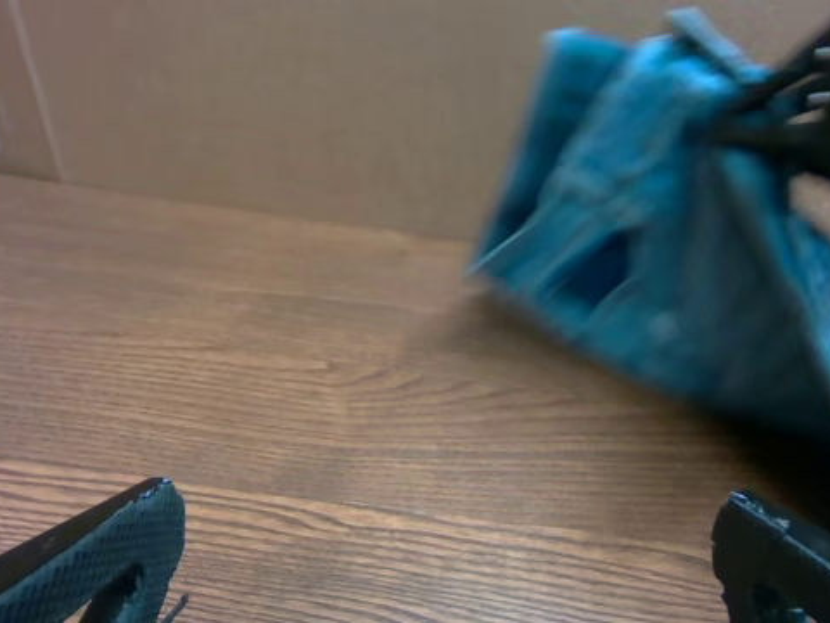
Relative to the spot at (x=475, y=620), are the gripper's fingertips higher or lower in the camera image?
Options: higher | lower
higher

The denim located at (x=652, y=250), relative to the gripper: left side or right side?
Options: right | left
right

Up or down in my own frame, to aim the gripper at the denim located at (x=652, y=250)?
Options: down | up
down

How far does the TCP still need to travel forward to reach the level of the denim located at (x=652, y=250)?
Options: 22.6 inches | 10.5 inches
10.5 inches

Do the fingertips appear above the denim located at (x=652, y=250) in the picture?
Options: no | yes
no

